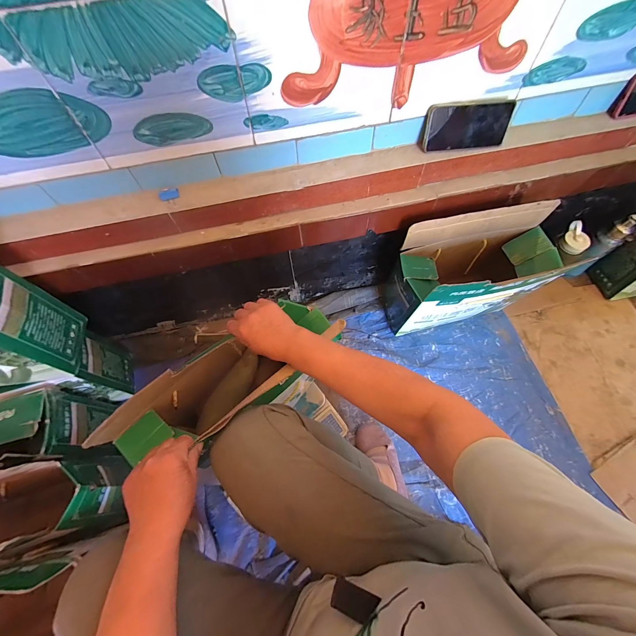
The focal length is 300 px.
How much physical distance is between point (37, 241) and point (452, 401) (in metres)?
0.708

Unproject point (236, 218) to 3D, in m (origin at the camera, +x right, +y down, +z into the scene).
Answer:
(-0.159, -0.193, 0.577)

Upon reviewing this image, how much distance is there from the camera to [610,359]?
846 millimetres

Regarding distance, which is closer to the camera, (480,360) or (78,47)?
(78,47)

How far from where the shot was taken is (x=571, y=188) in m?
0.769

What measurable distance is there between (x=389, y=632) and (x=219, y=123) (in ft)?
2.131

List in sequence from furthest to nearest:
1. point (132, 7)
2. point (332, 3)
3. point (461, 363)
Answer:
point (461, 363) > point (332, 3) > point (132, 7)

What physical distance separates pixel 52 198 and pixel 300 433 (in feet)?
1.916

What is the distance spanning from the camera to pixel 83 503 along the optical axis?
546 millimetres

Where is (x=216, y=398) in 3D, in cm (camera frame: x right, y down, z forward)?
(-20.0, 15.8, 58.7)

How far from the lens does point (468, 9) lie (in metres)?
0.412

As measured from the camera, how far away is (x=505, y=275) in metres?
0.749

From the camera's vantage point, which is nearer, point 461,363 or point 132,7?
point 132,7

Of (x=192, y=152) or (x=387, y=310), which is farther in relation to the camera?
(x=387, y=310)

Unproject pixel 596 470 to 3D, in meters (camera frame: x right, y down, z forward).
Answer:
(0.672, 0.369, 0.718)

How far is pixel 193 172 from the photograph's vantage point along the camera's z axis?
545 millimetres

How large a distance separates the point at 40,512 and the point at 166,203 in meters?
0.833

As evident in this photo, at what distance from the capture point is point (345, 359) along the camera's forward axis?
0.393m

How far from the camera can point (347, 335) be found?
0.915m

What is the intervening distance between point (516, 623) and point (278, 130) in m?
0.633

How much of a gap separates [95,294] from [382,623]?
791 mm

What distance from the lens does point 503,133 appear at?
0.555m

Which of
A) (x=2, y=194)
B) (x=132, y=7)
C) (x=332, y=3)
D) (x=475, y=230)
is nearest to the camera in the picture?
(x=132, y=7)
